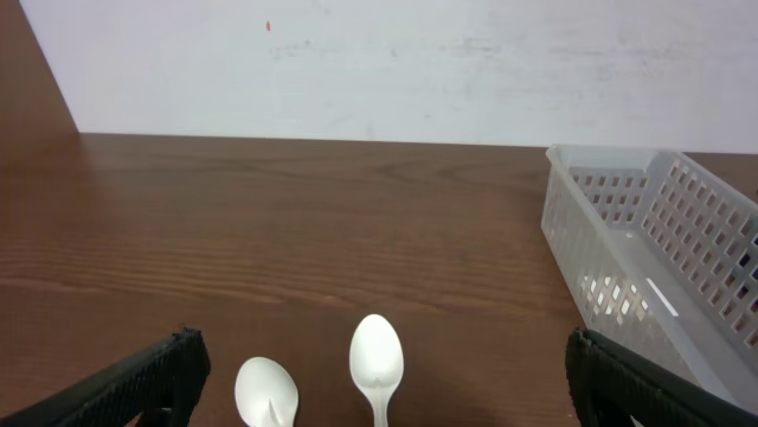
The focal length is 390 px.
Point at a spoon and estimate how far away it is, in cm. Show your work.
Pixel: (374, 345)
Opposite edges: (351, 370), (403, 370)
Size in the image = 403 - 351 = 52 px
Actual size ≈ 3.5 cm
Depth = focal length × actual size / size in the image = 390 × 3.5 / 52 = 26.2 cm
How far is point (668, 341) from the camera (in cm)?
19.5
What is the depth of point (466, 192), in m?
0.48
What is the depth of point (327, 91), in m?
0.56
